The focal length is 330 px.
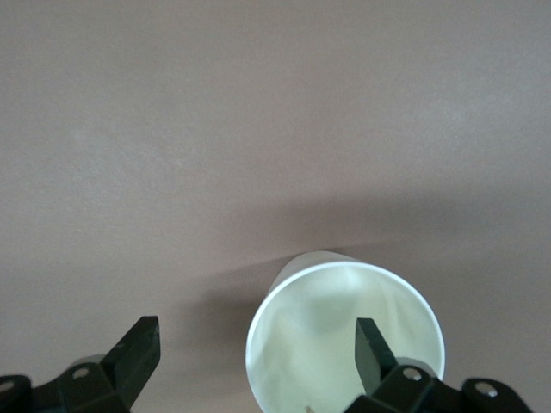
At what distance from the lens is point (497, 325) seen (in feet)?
0.709

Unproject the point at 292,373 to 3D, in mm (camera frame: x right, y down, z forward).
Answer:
(7, 86, 175)

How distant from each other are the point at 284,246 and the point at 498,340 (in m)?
0.154

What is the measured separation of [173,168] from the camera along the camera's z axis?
0.675 ft

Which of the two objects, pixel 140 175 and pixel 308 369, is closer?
pixel 308 369

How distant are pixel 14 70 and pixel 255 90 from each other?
14.6cm

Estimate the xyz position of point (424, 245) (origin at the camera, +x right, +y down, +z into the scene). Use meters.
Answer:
(0.094, 0.023, 0.213)

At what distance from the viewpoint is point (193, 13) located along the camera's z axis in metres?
0.202

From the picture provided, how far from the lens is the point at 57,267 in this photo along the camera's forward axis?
0.676 ft

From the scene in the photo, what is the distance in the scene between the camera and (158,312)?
0.685ft

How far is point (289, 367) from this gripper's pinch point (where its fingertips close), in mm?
31

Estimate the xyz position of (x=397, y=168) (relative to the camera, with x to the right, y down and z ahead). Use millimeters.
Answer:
(75, -27, 210)

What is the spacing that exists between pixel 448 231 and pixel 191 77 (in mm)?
188

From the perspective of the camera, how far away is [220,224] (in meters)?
0.208

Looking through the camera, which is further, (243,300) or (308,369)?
(243,300)

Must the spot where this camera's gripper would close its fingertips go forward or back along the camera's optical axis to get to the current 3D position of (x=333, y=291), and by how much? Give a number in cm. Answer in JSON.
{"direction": "forward", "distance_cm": 4.4}

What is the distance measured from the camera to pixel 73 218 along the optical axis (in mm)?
205

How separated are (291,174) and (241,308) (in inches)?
3.55

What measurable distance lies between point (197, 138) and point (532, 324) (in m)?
0.247

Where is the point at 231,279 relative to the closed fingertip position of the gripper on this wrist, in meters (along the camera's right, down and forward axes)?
(-0.019, -0.019, 0.045)

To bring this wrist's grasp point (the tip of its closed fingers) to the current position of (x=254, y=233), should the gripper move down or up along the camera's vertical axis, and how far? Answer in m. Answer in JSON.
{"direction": "up", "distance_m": 0.048}

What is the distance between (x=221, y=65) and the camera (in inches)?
8.03

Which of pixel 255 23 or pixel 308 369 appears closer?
pixel 308 369

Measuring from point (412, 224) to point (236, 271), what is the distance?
116 mm

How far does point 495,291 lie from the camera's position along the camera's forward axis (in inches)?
8.47
